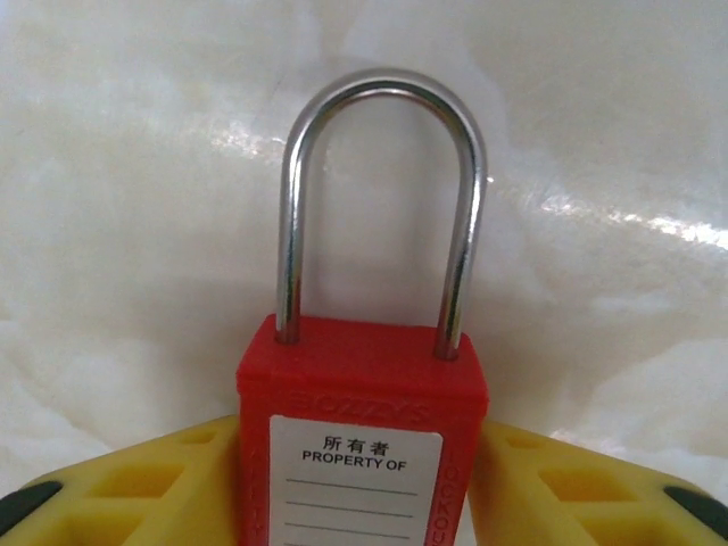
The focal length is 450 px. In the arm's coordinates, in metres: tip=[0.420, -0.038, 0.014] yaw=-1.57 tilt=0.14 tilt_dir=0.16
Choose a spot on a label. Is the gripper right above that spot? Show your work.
Label: at (355, 472)
Going straight down, the gripper lands at: (360, 440)
Error right in the image ≈ 0.000 m
Error up in the image ≈ 0.008 m (measured parallel to the ground, though from here the point appears below the landing spot)
Image right, in the arm's axes = (cos(yaw), sin(yaw)) = (cos(-1.57), sin(-1.57)) = (0.001, -1.000)
Image up, in the arm's axes = (-sin(yaw), cos(yaw)) = (1.000, 0.001)
Move = error right × image right + error up × image up = 0.000 × (0.001, -1.000) + 0.008 × (1.000, 0.001) = (0.008, 0.000) m
Goal = tip + move = (0.420, -0.038) + (0.008, 0.000) = (0.428, -0.038) m
Length of the move = √(0.008² + 0.000²) = 0.008 m
Lined up (within 0.02 m)? 0.008 < 0.02, so yes
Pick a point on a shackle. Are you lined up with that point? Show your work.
Shackle: at (381, 205)
Going straight down, the gripper lands at: (360, 440)
Error right in the image ≈ 0.004 m
Error up in the image ≈ 0.050 m
Image right, in the arm's axes = (cos(yaw), sin(yaw)) = (cos(-1.57), sin(-1.57)) = (0.001, -1.000)
Image up, in the arm's axes = (-sin(yaw), cos(yaw)) = (1.000, 0.001)
Move = error right × image right + error up × image up = 0.004 × (0.001, -1.000) + 0.050 × (1.000, 0.001) = (0.050, -0.004) m
Goal = tip + move = (0.420, -0.038) + (0.050, -0.004) = (0.470, -0.042) m
Length of the move = √(0.050² + (-0.004)²) = 0.050 m
Lined up (within 0.02 m)? 0.050 ≥ 0.02, so no
